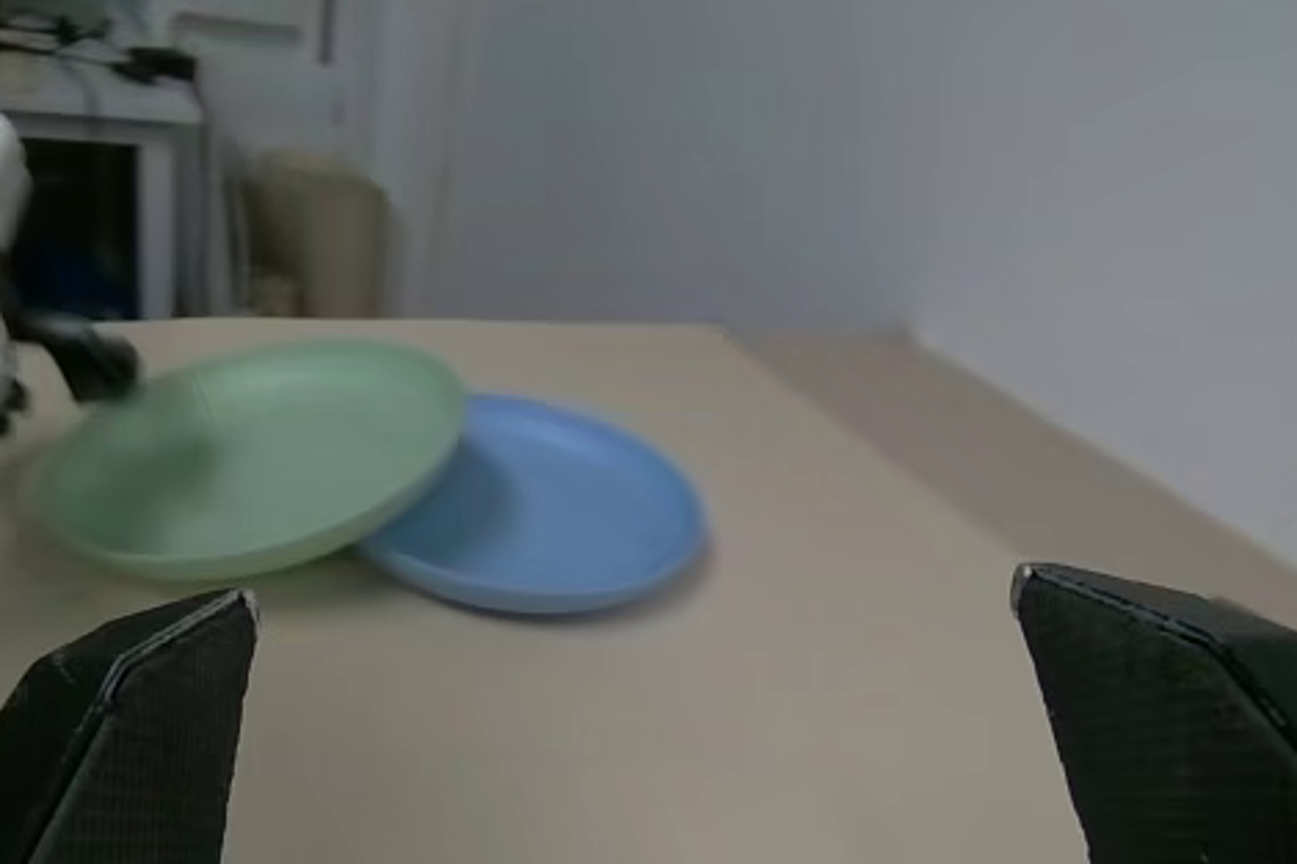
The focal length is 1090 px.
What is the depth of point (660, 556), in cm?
50.1
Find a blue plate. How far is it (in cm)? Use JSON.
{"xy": [556, 514], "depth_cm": 52.9}
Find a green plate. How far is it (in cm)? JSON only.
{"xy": [249, 465], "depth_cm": 51.4}
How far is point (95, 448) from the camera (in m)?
0.486
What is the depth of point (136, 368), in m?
0.510
